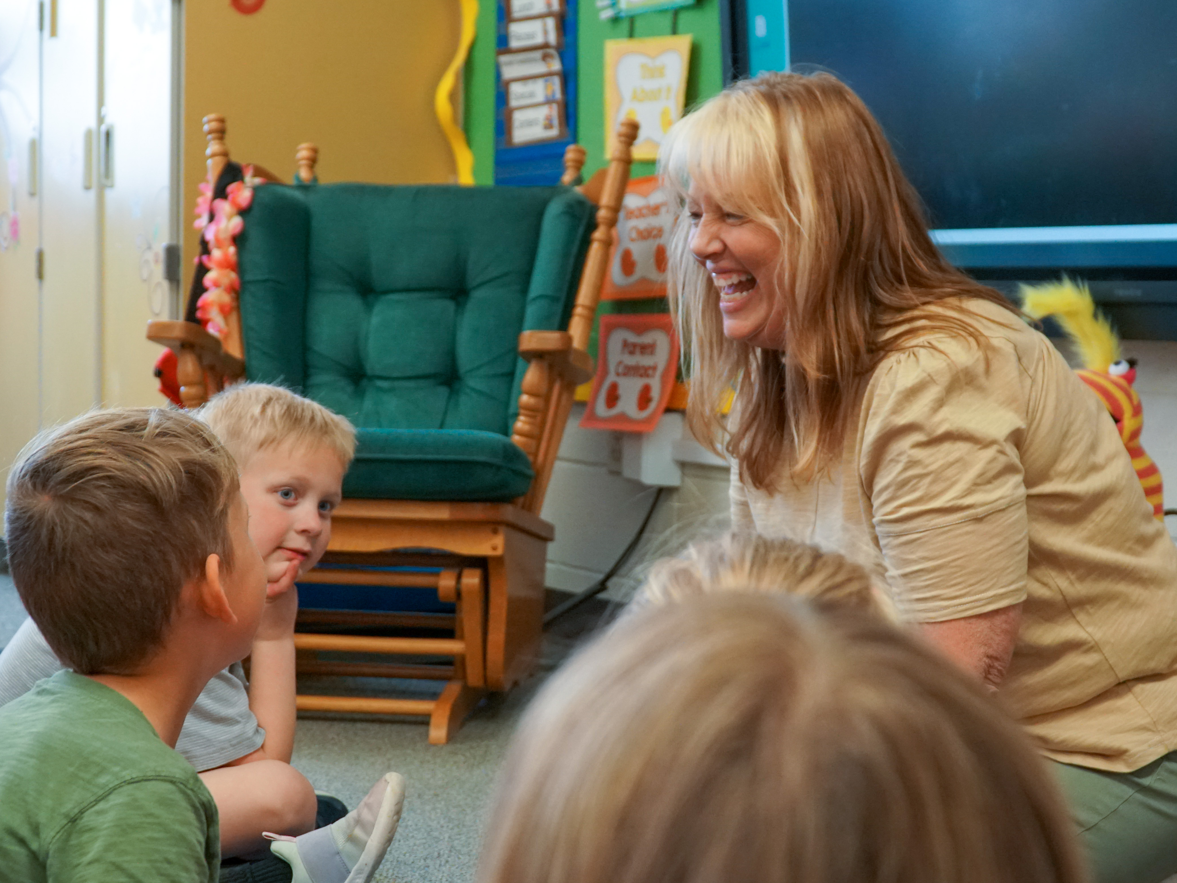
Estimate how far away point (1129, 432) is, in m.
1.812
